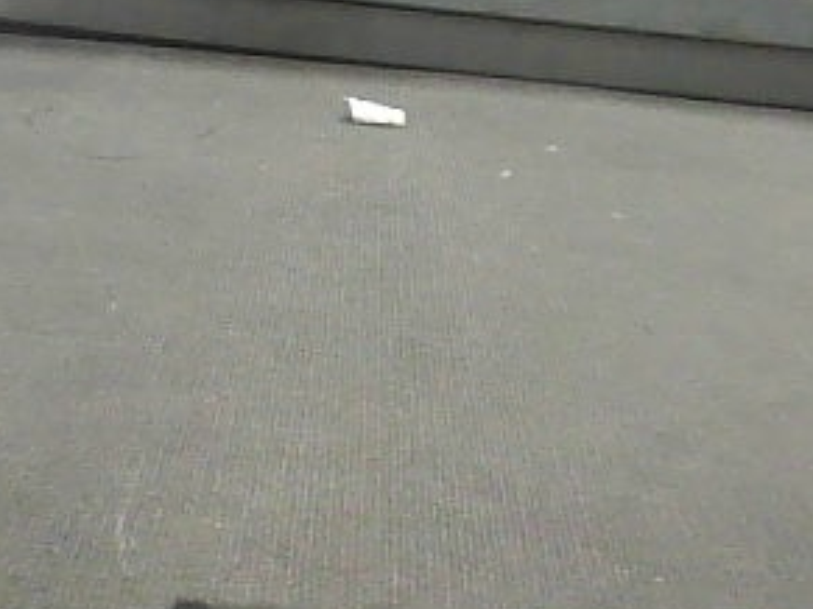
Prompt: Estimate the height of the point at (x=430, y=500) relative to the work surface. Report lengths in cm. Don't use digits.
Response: Zero centimetres.

